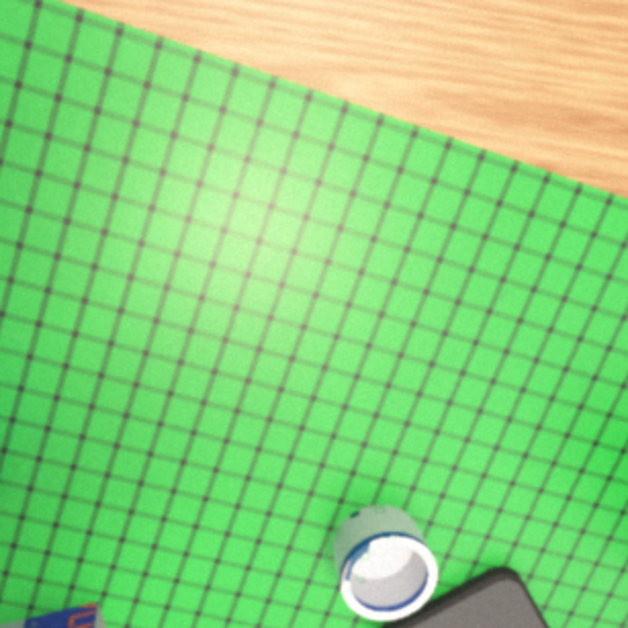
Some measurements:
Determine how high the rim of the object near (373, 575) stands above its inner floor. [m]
0.020

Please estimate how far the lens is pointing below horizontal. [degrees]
69

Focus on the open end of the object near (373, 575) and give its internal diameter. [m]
0.030

